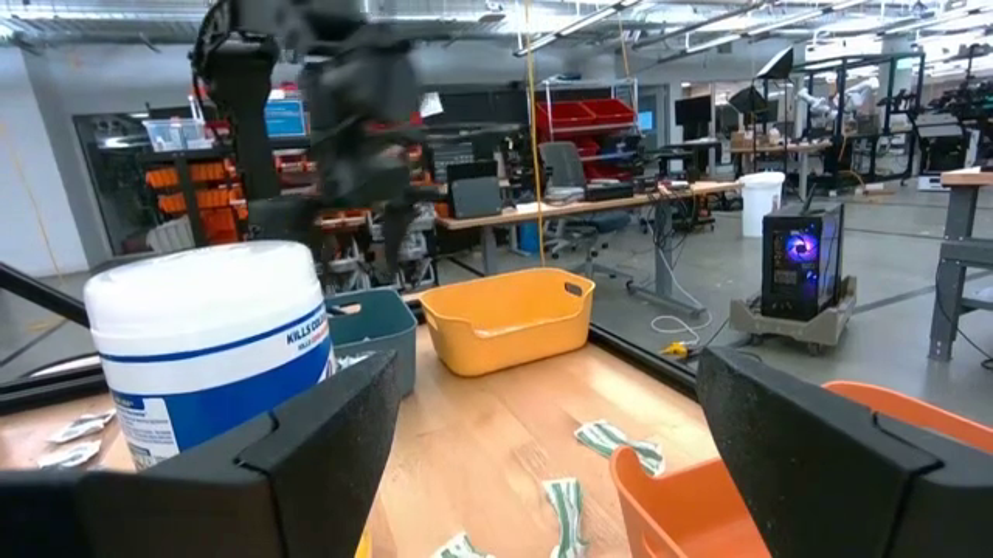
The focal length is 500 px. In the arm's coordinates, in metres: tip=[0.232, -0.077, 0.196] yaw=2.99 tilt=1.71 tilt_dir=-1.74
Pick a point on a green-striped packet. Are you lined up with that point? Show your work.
Green-striped packet: at (601, 436)
Going straight down, the gripper lands: below the picture
Gap right in the picture ≈ 0.059 m
Gap up in the picture ≈ 0.293 m
Picture right, in the arm's axes = (cos(yaw), sin(yaw)) = (cos(2.99), sin(2.99)) = (-0.989, 0.151)
Picture up, in the arm's axes = (-sin(yaw), cos(yaw)) = (-0.151, -0.989)
Move = gap right · picture right + gap up · picture up = 0.059 · (-0.989, 0.151) + 0.293 · (-0.151, -0.989) = (-0.103, -0.281) m
New position = tip + move = (0.232, -0.077) + (-0.103, -0.281) = (0.129, -0.358) m
Length of the move = √((-0.103)² + (-0.281)²) = 0.299 m
Lined up (within 0.02 m)? 0.299 ≥ 0.02, so no
